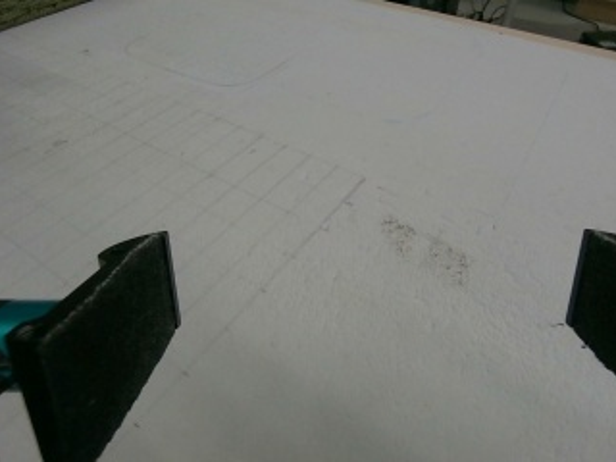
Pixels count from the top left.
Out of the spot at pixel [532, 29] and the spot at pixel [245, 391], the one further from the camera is the spot at pixel [532, 29].
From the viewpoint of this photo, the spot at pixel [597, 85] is 12.4in away.
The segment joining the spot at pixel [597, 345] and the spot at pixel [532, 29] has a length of 93.3in.
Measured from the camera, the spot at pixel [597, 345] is 3.2in away.
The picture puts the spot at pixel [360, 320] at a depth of 7.1in.
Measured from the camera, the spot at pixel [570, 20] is 80.5in away.
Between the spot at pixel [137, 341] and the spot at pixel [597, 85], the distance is 14.7in.
